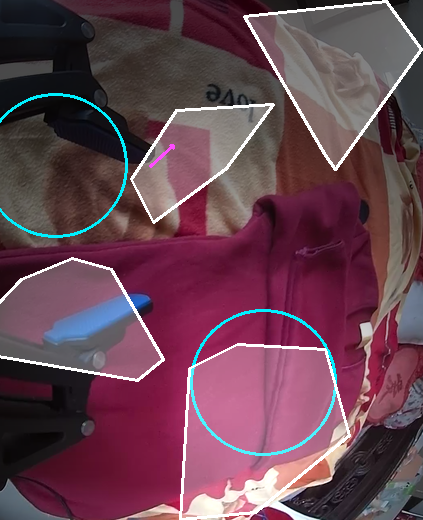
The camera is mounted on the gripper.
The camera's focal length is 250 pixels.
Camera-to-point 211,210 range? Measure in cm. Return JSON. {"answer_cm": 20.7}
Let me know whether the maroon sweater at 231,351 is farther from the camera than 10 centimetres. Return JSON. {"answer": true}
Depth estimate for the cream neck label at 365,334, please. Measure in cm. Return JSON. {"answer_cm": 30.2}
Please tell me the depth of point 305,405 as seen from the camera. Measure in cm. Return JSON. {"answer_cm": 28.5}
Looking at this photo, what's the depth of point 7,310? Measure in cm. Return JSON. {"answer_cm": 12.1}
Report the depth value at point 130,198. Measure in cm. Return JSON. {"answer_cm": 16.8}
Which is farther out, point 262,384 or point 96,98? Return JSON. {"answer": "point 262,384"}
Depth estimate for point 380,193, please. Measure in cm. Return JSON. {"answer_cm": 30.7}
